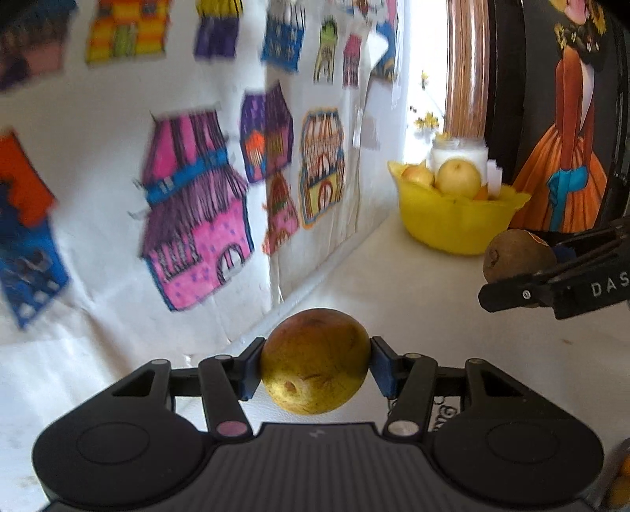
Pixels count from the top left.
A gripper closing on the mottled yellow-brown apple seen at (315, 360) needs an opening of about 1.9 inches.
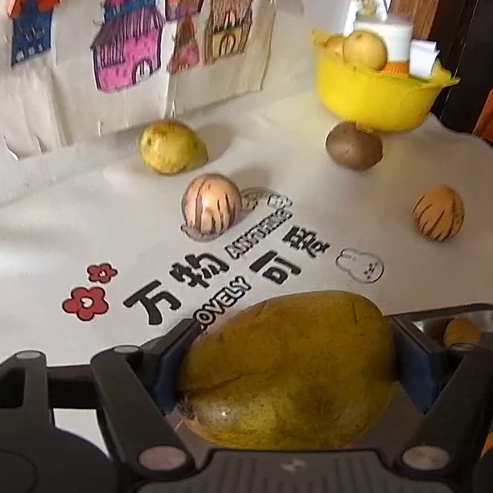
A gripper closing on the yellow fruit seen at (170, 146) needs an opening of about 2.3 inches.
